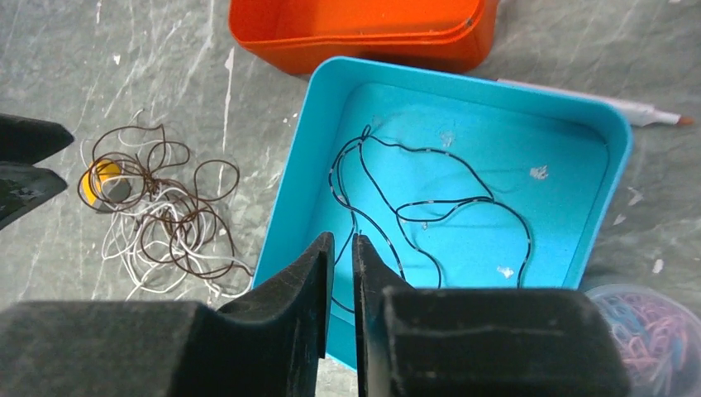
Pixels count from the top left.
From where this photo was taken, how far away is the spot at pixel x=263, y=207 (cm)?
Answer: 32.0cm
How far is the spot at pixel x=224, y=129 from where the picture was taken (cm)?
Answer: 34.3cm
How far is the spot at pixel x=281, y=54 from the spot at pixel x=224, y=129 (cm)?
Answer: 11.2cm
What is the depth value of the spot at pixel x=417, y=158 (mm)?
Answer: 261mm
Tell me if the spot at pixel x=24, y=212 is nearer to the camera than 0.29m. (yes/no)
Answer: Yes
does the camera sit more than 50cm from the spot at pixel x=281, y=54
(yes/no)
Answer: No
